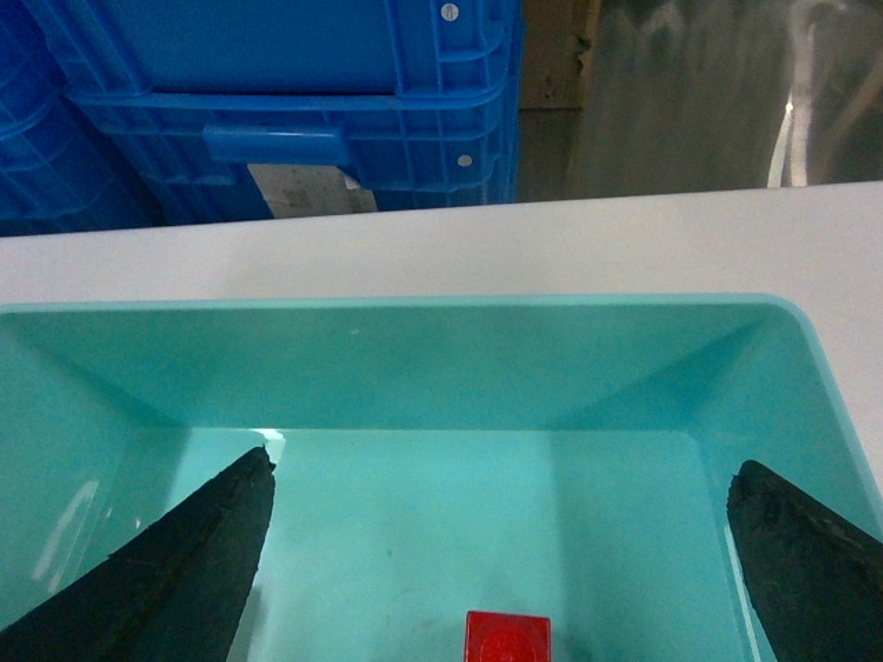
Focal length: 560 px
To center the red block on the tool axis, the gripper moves one centimetre right and ten centimetres down.
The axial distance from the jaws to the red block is three centimetres.
